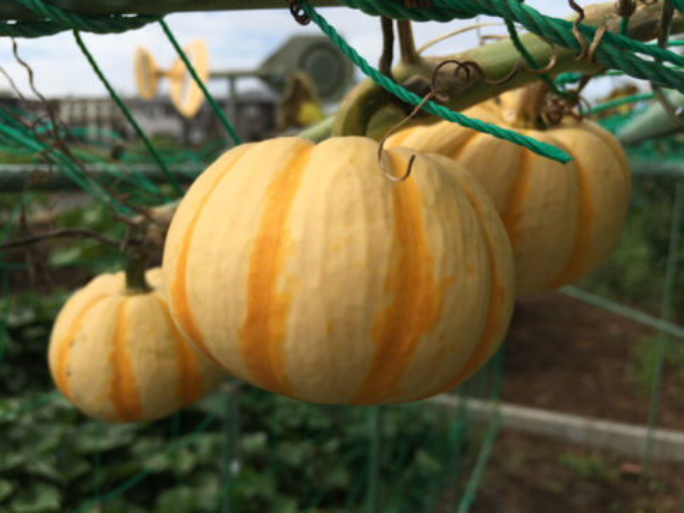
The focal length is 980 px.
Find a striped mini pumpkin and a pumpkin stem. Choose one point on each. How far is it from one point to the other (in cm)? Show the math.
Striped mini pumpkin: at (339, 272), depth: about 25.2 cm
Pumpkin stem: at (532, 104), depth: about 33.8 cm
Gap in the image plane: about 8.7 cm
Depth gap = 33.8 - 25.2 = 8.6 cm
Distance = sqrt(gap in the image plane^2 + depth gap^2) = sqrt(8.7^2 + 8.6^2) = 12.2 cm
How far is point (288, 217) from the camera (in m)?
0.258
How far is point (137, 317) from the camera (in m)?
0.376
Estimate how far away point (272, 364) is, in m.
0.262
